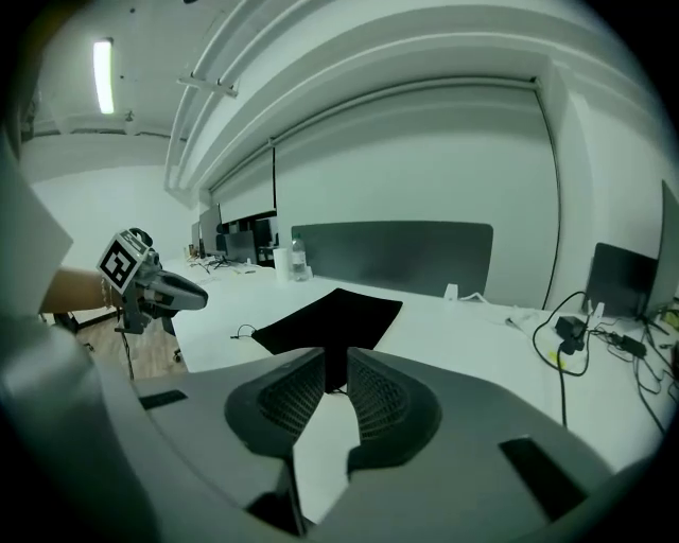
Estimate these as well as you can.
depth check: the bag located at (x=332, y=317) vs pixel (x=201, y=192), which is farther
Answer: Pixel (x=201, y=192) is further away.
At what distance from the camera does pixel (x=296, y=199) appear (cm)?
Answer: Maybe 105.1 cm.
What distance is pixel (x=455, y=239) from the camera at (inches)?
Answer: Roughly 16.4 in.
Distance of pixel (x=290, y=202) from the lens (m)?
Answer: 1.091 m.
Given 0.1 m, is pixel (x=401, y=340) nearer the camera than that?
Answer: No
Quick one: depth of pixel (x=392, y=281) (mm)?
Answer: Maybe 560 mm.
